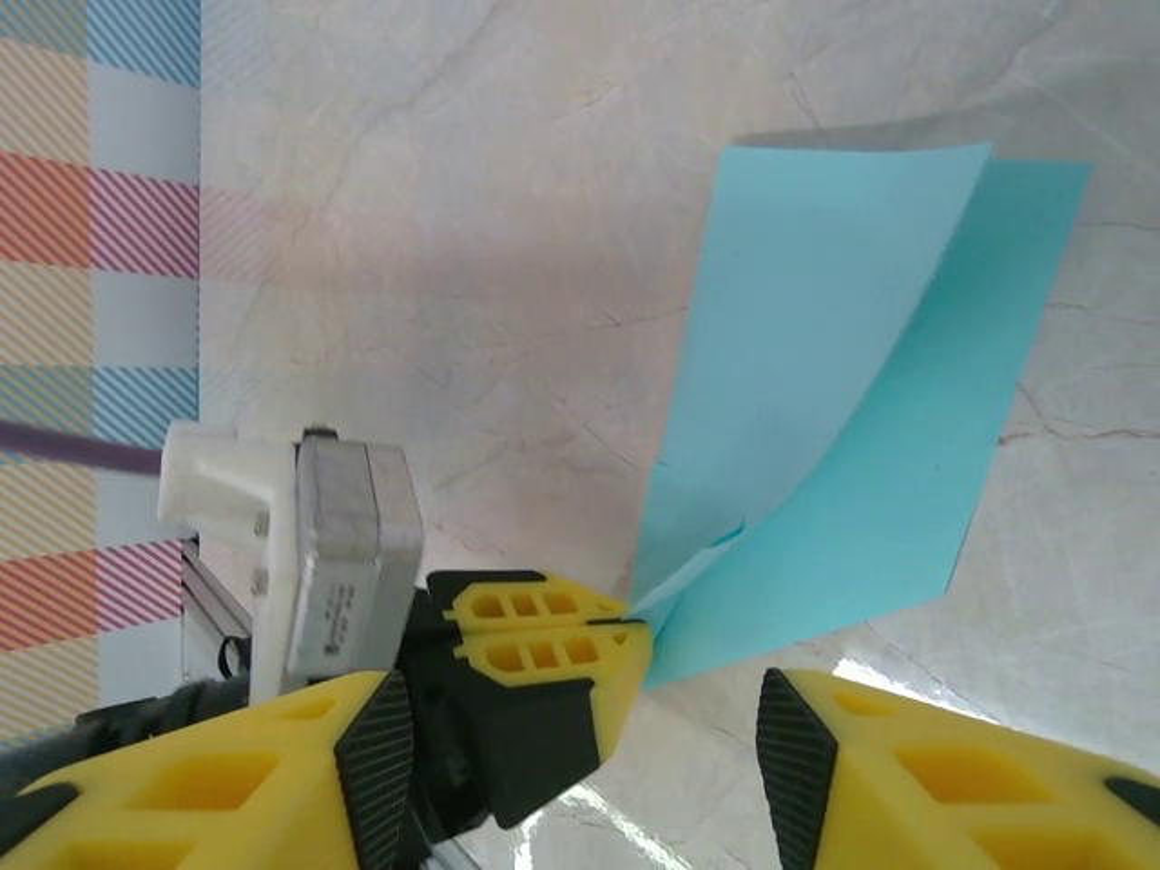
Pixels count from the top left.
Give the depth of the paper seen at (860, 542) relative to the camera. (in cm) 19 cm
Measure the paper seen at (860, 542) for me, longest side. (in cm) 13 cm
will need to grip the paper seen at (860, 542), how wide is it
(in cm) 9 cm
